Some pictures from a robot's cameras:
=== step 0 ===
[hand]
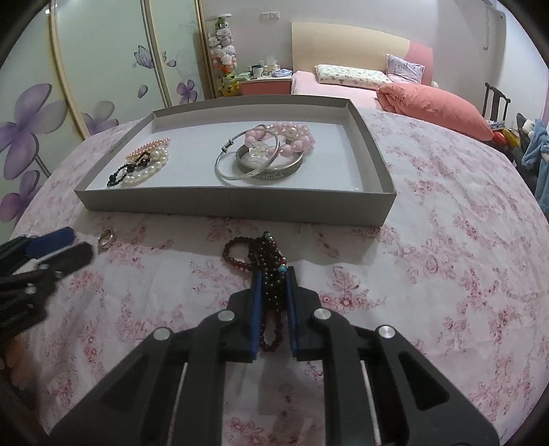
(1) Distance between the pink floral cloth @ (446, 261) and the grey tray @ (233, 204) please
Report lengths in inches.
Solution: Straight line: 6.8 inches.
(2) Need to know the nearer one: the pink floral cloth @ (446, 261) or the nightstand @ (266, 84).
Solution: Pretty sure it's the pink floral cloth.
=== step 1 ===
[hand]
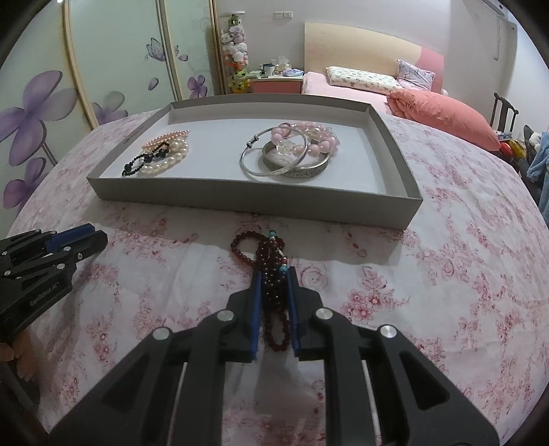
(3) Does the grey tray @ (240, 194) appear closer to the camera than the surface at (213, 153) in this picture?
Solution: yes
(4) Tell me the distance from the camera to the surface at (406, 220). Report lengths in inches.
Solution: Depth: 5.4 inches.
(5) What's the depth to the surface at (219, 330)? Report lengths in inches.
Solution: Maybe 2.6 inches.
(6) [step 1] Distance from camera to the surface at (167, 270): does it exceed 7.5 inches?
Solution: no
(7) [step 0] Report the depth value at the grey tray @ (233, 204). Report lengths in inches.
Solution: Somewhere near 5.8 inches.
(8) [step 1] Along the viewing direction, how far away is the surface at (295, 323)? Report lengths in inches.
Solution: Roughly 2.9 inches from the viewpoint.
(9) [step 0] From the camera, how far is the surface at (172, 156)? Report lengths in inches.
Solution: That's 9.3 inches.
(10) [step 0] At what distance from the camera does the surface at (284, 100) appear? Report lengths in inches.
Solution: About 10.5 inches.
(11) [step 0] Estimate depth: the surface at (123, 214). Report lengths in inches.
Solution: The depth is 7.0 inches.
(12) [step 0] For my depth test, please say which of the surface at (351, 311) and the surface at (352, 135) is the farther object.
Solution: The surface at (352, 135).
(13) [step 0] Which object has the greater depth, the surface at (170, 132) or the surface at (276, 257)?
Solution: The more distant is the surface at (170, 132).
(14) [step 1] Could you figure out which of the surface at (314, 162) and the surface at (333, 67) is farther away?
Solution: The surface at (333, 67) sits farther back.
